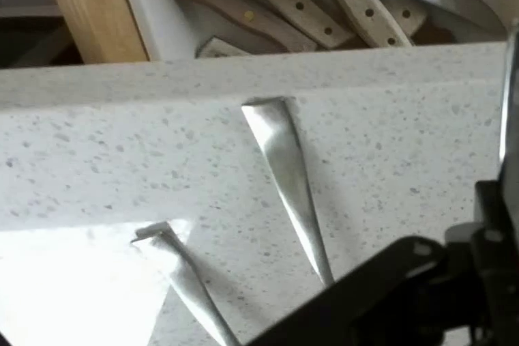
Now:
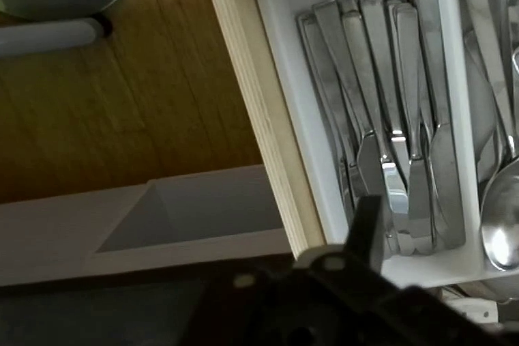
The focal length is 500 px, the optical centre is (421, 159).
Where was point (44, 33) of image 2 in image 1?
out of view
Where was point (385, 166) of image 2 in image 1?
out of view
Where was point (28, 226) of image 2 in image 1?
out of view
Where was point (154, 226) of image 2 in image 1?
out of view
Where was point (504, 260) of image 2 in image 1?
out of view
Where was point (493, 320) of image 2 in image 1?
out of view
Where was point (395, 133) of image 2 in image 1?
out of view
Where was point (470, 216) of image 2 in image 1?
out of view
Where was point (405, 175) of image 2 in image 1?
out of view
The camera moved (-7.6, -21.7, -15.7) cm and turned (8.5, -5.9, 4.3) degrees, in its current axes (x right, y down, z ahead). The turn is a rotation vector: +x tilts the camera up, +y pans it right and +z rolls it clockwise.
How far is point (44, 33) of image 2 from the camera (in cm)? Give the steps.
Same point in image 1: out of view, so can't triangulate
Estimated depth ≈ 107.9 cm
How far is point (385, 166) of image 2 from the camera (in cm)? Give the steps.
Same point in image 1: out of view, so can't triangulate
Estimated depth ≈ 40.7 cm
